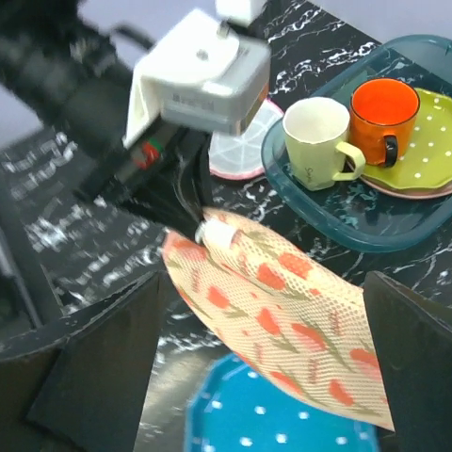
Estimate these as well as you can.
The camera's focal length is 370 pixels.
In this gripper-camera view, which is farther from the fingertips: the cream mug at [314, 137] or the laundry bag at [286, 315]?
cream mug
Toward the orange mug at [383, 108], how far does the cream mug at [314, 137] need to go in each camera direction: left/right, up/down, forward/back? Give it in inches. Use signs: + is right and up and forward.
[3.7, 1.8, 1.2]
